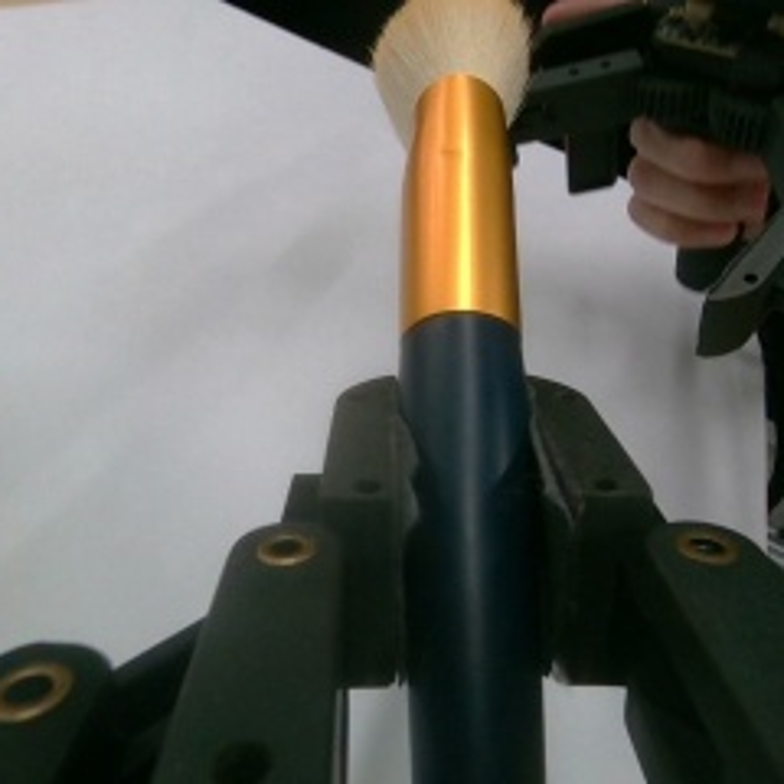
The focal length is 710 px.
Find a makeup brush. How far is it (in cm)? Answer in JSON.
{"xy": [452, 40], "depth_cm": 10.5}
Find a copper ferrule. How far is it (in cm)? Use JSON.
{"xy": [458, 181], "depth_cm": 9.4}
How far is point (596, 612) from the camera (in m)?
0.069
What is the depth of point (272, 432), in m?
0.235
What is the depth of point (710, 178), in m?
0.238
